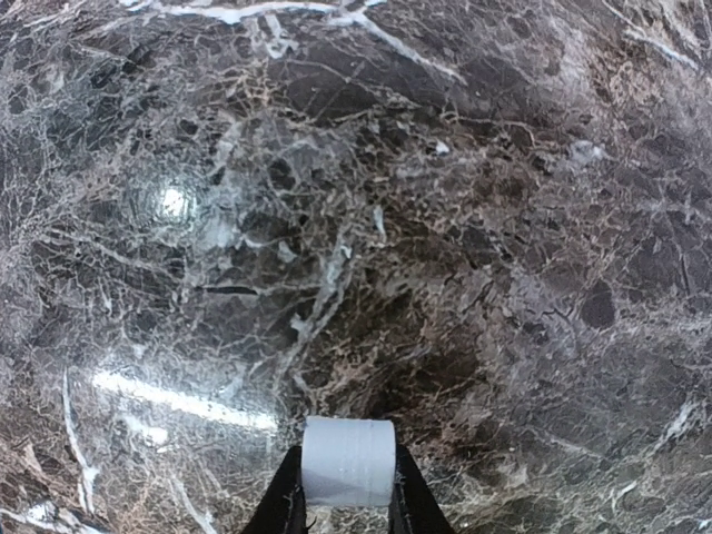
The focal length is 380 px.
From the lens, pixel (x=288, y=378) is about 12 cm away.
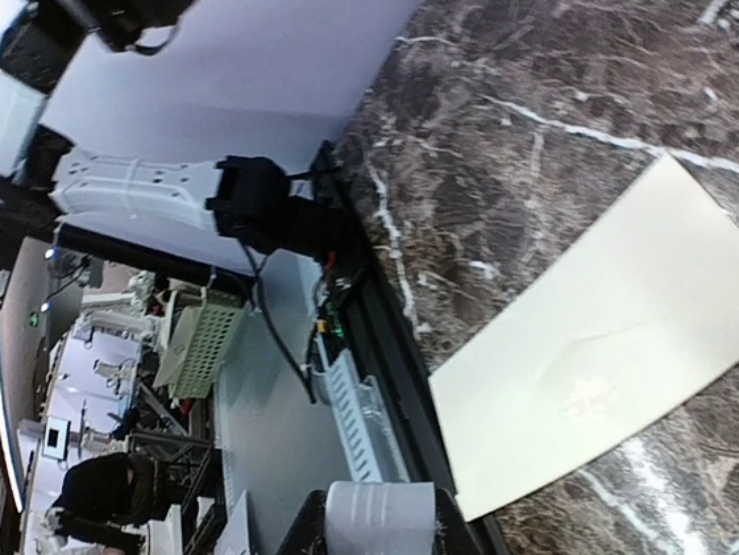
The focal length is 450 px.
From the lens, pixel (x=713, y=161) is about 17 cm away.
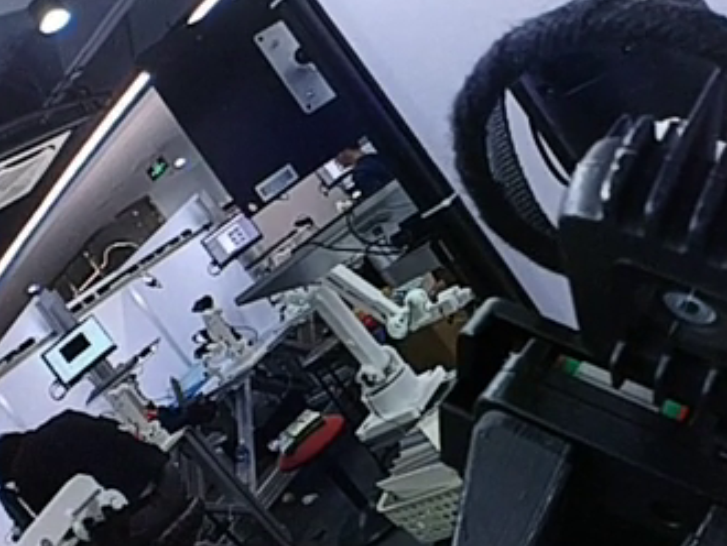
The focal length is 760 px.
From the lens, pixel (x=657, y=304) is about 9 cm away.
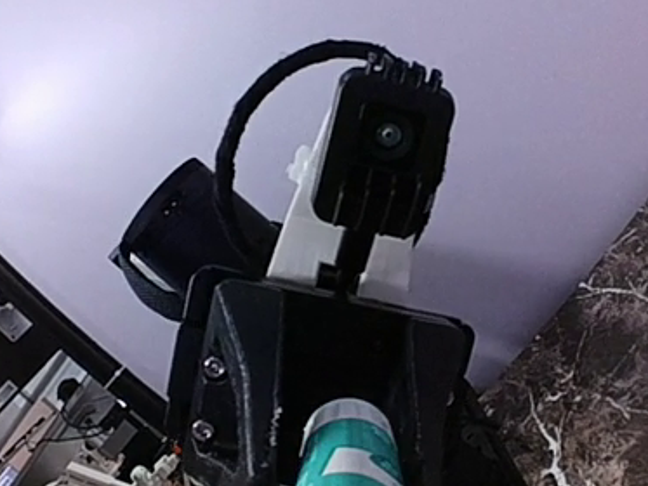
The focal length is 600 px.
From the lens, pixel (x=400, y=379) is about 17 cm away.
